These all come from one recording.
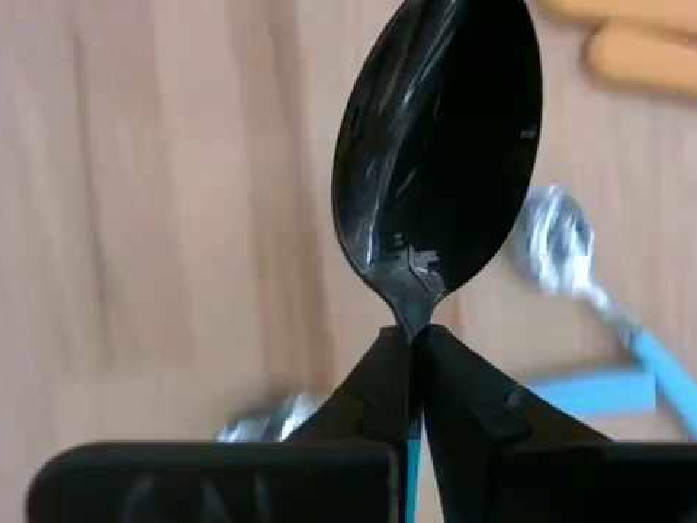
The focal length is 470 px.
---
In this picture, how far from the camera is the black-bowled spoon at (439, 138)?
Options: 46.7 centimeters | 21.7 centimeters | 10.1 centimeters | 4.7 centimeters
10.1 centimeters
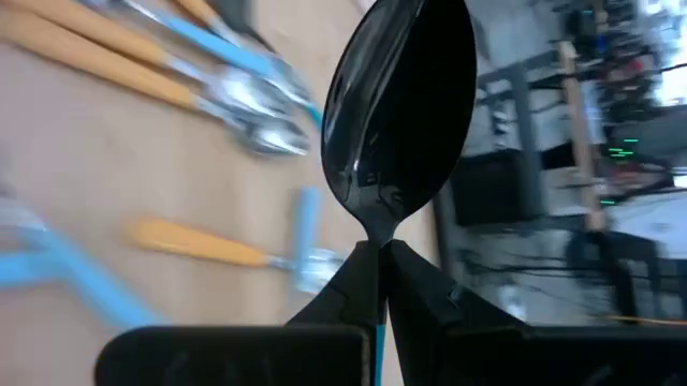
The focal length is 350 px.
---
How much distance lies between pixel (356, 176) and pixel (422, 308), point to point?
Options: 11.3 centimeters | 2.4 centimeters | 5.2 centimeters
5.2 centimeters
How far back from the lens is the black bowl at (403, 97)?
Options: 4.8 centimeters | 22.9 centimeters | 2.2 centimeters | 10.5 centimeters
10.5 centimeters
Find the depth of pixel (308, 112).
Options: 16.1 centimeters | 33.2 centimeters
33.2 centimeters
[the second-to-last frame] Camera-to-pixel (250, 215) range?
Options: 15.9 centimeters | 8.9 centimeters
15.9 centimeters
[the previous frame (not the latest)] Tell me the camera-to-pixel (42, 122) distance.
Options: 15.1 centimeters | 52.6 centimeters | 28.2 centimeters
15.1 centimeters
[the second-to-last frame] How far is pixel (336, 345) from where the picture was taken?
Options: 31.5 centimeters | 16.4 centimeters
16.4 centimeters
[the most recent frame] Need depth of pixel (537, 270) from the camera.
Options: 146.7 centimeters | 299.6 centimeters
299.6 centimeters
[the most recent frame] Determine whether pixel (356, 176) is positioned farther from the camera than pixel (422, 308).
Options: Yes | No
Yes
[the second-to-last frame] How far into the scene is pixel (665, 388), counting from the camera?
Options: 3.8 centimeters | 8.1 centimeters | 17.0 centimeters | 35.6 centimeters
17.0 centimeters
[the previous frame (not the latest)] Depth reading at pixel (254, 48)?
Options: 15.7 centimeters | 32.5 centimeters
15.7 centimeters
